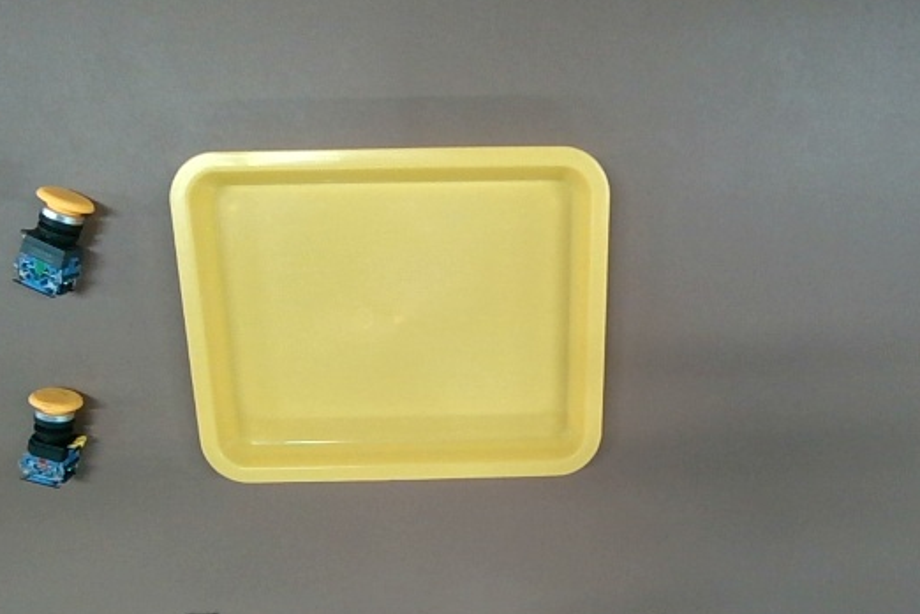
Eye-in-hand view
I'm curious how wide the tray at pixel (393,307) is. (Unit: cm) I'd estimate 33.2 centimetres.
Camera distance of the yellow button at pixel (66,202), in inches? That's 20.0 inches.
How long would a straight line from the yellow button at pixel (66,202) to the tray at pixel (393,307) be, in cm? Around 25.8 centimetres.
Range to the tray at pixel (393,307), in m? Roughly 0.565 metres from the viewpoint.
